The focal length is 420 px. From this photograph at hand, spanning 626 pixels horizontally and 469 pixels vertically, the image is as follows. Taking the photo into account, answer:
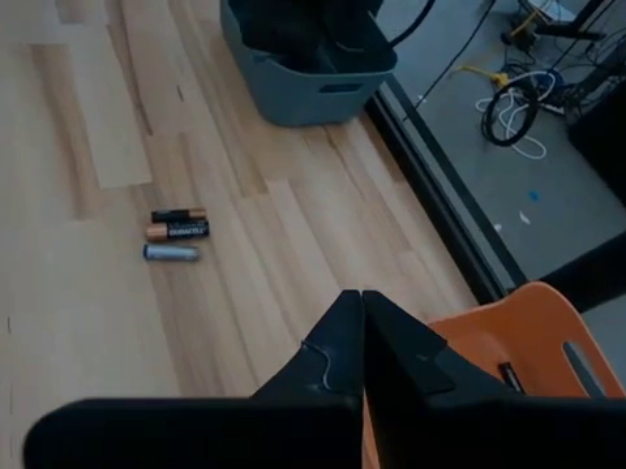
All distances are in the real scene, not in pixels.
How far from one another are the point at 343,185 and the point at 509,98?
6.779ft

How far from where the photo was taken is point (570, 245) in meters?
1.796

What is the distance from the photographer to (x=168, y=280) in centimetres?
32.2

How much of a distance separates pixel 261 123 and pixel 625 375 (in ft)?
5.700

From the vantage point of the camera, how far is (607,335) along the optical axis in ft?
5.239

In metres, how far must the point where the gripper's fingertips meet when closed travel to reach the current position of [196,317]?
0.230

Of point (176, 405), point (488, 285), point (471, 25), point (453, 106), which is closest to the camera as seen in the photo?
point (176, 405)

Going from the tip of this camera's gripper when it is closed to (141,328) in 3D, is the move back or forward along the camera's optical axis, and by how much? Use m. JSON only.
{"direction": "forward", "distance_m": 0.189}

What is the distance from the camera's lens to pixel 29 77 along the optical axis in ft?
1.231

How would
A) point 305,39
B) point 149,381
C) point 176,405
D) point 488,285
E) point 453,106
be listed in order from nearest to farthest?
point 176,405 < point 149,381 < point 305,39 < point 488,285 < point 453,106

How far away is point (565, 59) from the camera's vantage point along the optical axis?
2655 mm

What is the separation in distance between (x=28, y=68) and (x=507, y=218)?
175.0 cm

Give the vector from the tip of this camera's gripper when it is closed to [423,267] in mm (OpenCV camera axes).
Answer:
(93, 12, 293)

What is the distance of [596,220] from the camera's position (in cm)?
193.9

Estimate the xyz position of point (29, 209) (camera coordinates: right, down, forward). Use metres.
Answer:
(-0.212, -0.019, 0.316)

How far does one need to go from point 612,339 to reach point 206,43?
1.797 m

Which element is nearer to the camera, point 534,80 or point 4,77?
point 4,77

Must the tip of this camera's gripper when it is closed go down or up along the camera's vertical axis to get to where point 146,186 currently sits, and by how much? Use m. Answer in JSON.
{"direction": "up", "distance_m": 0.059}

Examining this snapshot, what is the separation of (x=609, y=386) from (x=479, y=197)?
1.569 meters

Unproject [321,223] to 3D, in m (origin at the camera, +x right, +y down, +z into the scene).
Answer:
(0.008, -0.010, 0.392)

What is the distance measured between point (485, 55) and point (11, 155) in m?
2.610

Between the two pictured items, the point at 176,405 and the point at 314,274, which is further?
the point at 314,274

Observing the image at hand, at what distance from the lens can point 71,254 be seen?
1.013 ft

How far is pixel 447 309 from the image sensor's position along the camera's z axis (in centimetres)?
38.7

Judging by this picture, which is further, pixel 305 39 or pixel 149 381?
pixel 305 39

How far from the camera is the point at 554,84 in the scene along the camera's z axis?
7.579 ft

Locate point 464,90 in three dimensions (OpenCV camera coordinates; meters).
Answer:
(0.777, -0.736, 2.162)
